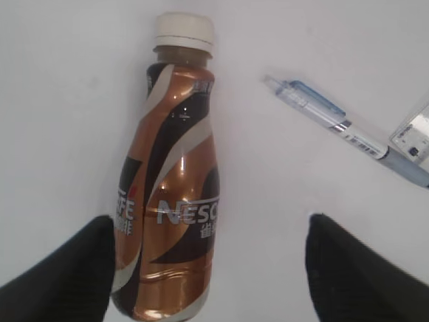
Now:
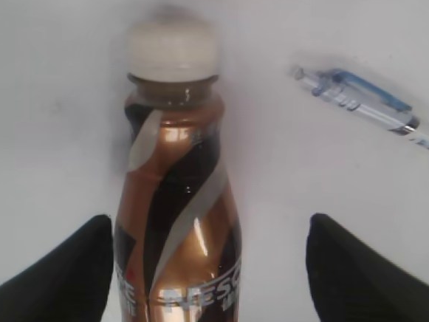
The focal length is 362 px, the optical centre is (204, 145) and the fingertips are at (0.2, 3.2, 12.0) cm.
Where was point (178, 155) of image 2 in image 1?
[181, 98]
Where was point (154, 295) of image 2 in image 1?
[150, 205]
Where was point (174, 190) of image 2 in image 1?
[175, 123]
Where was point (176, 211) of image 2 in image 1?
[174, 139]
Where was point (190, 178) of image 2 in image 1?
[187, 117]
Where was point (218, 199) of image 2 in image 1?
[204, 141]
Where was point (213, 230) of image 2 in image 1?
[199, 161]
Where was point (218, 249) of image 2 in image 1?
[202, 179]
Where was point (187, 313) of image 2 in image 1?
[173, 227]
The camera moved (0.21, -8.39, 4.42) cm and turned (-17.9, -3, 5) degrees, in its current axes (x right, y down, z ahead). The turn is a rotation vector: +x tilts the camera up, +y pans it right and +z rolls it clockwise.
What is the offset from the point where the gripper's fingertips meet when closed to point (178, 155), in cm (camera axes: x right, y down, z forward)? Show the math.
Same point in image 1: (181, 98)
Lens distortion: small
Without the rotation = (181, 98) rotated by (17.9, 3, -5) degrees = (189, -24)
Disparity in y = -24 - 155 = -179 px
Pixels from centre = -24 - 145 = -169 px
Depth = (focal length * move down - pixels from centre * move ahead) / disparity = (362 * (-8.39) - (-169) * 4.42) / (-179) = (-3037.18 - (-746.98)) / (-179) = -2290.2 / (-179) = 12.8 cm
Right of the camera = (x - centre x) * depth / focal length = (178 - 204) * 12.8 / 362 = -0.9 cm
Down from the camera = (y - centre y) * depth / focal length = (155 - 145) * 12.8 / 362 = 0.4 cm
Offset = (right, down, depth) - fingertips = (-0.9, 0.4, 12.8) - (0.2, 3.2, 12.0) = (-1.1, -2.8, 0.8) cm
Is that point where the fingertips would close? no
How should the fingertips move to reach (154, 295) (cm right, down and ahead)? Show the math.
Same point in image 1: (150, 205)
Lens distortion: small
Without the rotation = (150, 205) rotated by (17.9, 3, -5) degrees = (170, 95)
Disparity in y = 95 - 295 = -200 px
Pixels from centre = 95 - 145 = -50 px
Depth = (focal length * move down - pixels from centre * move ahead) / disparity = (362 * (-8.39) - (-50) * 4.42) / (-200) = (-3037.18 - (-221)) / (-200) = -2816.18 / (-200) = 14.1 cm
Right of the camera = (x - centre x) * depth / focal length = (154 - 204) * 14.1 / 362 = -1.9 cm
Down from the camera = (y - centre y) * depth / focal length = (295 - 145) * 14.1 / 362 = 5.8 cm
Offset = (right, down, depth) - fingertips = (-1.9, 5.8, 14.1) - (0.2, 3.2, 12.0) = (-2.1, 2.6, 2.1) cm
Is that point where the fingertips would close? no
